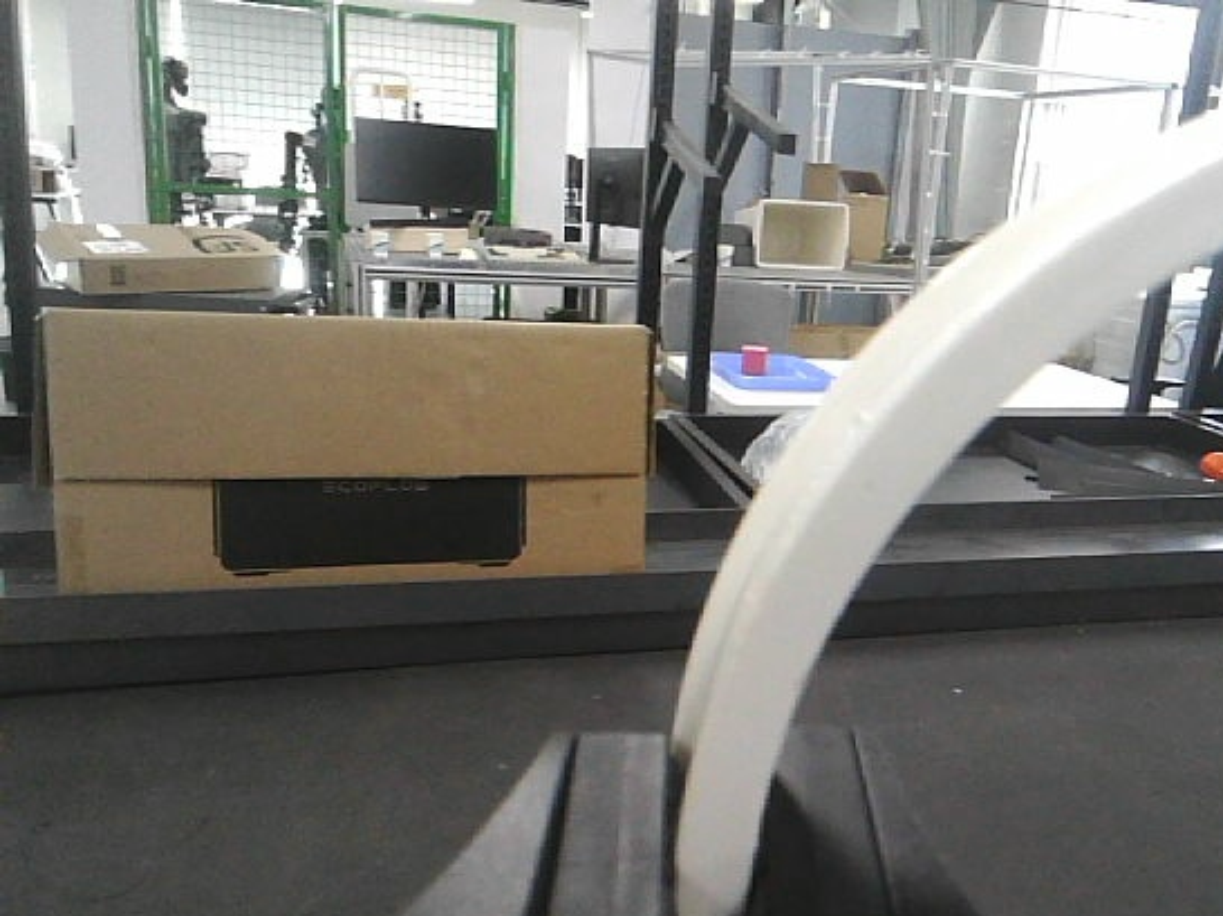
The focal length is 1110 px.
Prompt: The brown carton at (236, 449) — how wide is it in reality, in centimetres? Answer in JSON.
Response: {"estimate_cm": 21.8}

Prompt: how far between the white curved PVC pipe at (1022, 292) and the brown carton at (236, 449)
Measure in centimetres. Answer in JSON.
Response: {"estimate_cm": 88.6}

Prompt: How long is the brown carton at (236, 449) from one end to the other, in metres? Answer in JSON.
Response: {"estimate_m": 0.450}

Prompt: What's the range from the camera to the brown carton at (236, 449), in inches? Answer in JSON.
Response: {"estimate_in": 34.8}

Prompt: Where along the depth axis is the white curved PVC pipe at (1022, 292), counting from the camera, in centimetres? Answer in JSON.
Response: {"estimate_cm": 8.7}

